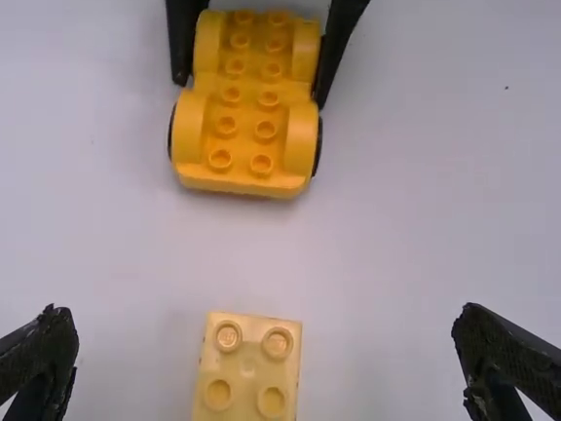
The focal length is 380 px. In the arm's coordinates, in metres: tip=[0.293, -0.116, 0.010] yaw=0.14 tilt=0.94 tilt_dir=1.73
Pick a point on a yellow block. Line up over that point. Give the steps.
Yellow block: pixel (247, 381)
Going straight down, the gripper lands at: (261, 341)
Error right in the picture ~ -0.005 m
Error up in the picture ~ -0.011 m
Picture right, in the arm's axes = (cos(yaw), sin(yaw)) = (cos(0.14), sin(0.14)) = (0.990, 0.140)
Picture up, in the arm's axes = (-sin(yaw), cos(yaw)) = (-0.140, 0.990)
Move = error right * picture right + error up * picture up = -0.005 * (0.990, 0.140) + (-0.011) * (-0.140, 0.990) = (-0.003, -0.012) m
Goal = tip + move = (0.293, -0.116) + (-0.003, -0.012) = (0.290, -0.128) m
Distance to move = sqrt((-0.003)**2 + (-0.012)**2) = 0.012 m
Lined up to begin with (within 0.02 m)? 0.012 < 0.02, so yes
